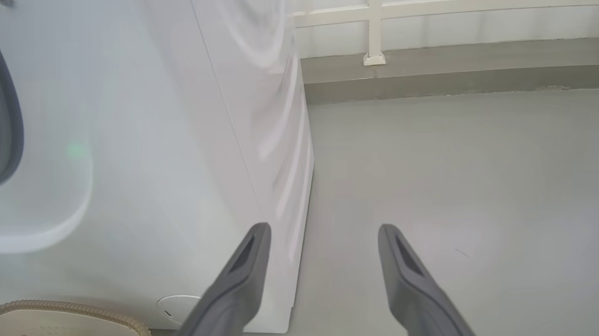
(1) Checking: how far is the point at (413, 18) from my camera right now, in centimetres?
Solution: About 111.0 centimetres from the camera.
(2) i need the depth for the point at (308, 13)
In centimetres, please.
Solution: It's roughly 106.1 centimetres from the lens.
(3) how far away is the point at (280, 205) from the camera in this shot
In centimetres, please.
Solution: The camera is 41.0 centimetres from the point at (280, 205).
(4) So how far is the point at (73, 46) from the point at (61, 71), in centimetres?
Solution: ~3.6 centimetres
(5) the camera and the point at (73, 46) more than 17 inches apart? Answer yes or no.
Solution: no
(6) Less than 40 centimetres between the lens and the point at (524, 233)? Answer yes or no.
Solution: no
